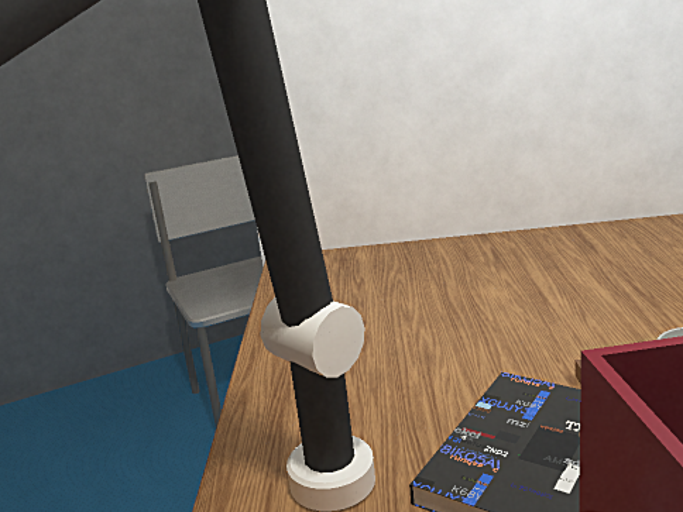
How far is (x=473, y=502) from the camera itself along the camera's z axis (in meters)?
0.647

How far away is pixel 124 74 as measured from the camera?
255.6cm

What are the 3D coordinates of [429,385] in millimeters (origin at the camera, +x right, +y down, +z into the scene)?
(113, 165, 889)

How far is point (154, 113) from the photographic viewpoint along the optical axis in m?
2.639

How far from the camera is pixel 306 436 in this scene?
68.7 cm

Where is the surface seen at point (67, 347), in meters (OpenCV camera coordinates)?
(-1.076, 0.360, 2.750)

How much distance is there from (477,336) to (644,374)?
0.497 m

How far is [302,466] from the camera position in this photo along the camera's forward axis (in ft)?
2.327

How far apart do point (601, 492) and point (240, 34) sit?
1.404 feet

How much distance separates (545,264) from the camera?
3.983ft

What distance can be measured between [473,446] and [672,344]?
0.284 m

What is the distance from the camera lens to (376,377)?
92.3cm

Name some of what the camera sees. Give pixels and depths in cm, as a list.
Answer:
- book (511, 464): 69.1 cm

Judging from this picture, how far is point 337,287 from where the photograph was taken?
1220mm
